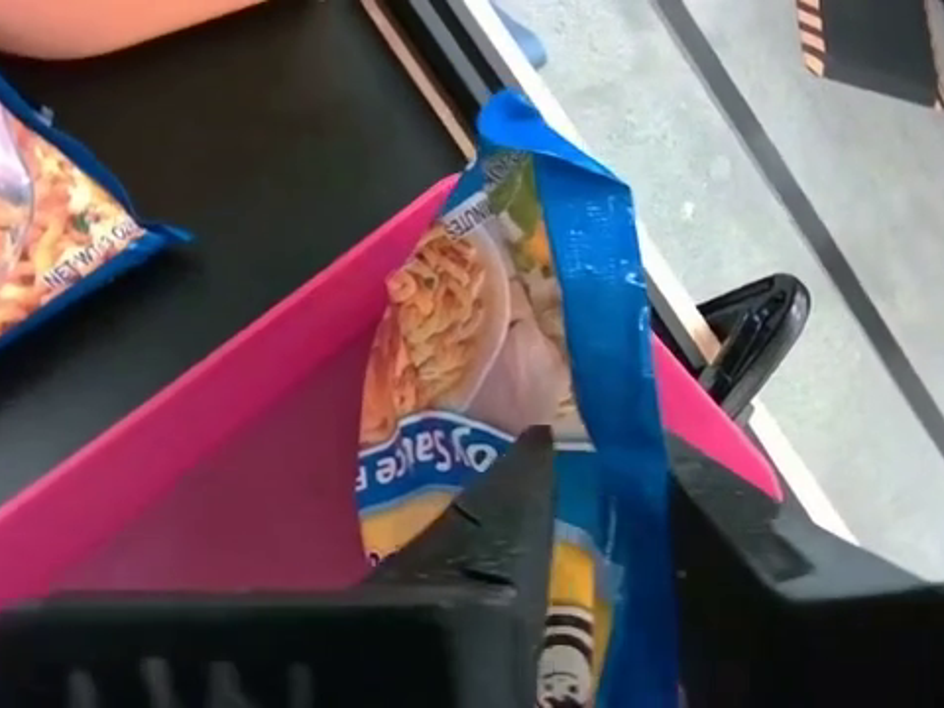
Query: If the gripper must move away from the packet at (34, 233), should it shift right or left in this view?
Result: Right.
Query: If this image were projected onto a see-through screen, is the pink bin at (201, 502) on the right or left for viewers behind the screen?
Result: Right.
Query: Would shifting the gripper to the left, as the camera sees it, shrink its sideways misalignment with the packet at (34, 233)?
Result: Yes.
